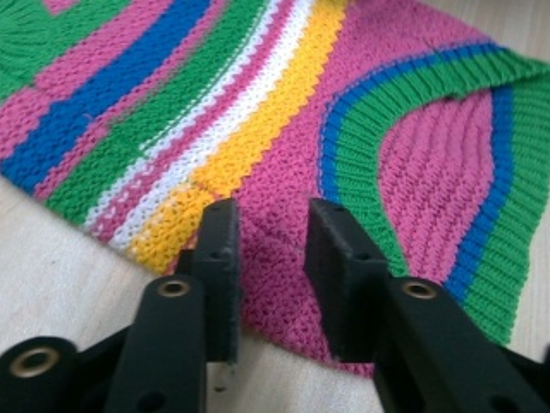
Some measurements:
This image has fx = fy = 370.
Does the camera see point (458, 365) at a greater distance than point (255, 308)? Reply YES or NO. -> NO
Does the camera see point (169, 382) at a greater distance than point (150, 98)? Reply YES or NO. -> NO
Does the camera see point (301, 258) at a greater distance than point (430, 228)? Reply YES or NO. -> NO
Say the depth of point (502, 320). Reply in plain English. -> Close to 130 mm.
how far apart point (502, 320) and point (430, 228)
Reply in plain English. -> They're about 37 mm apart.
If I drew a straight line from point (301, 258) to point (150, 98), how long would it be? Reply in plain English. -> 80 mm or so.
